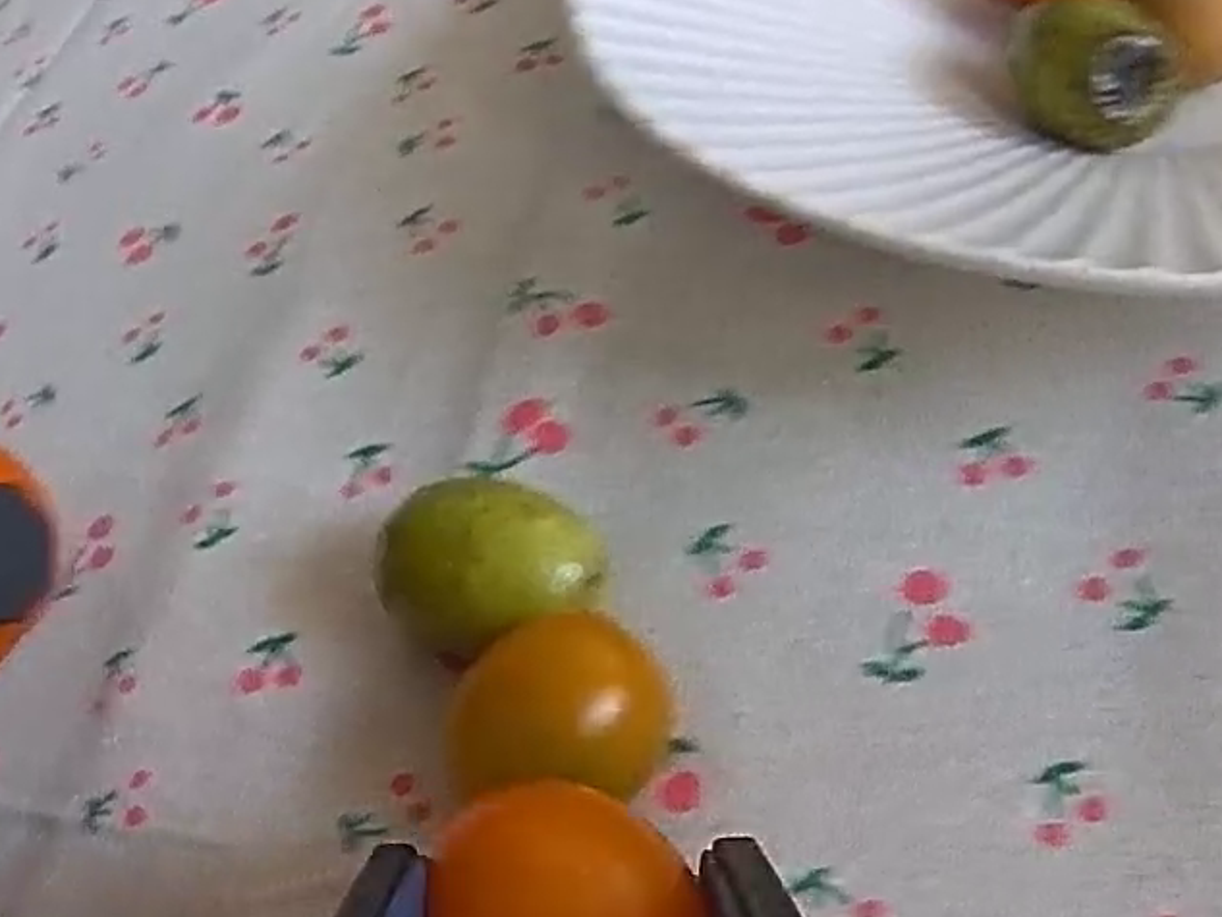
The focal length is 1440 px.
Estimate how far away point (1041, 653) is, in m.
0.195
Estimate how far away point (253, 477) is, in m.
0.262
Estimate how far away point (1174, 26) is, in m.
0.238
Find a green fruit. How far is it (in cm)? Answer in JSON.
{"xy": [473, 558], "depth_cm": 20.9}
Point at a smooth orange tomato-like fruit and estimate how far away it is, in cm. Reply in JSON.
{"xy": [560, 916], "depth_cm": 12.5}
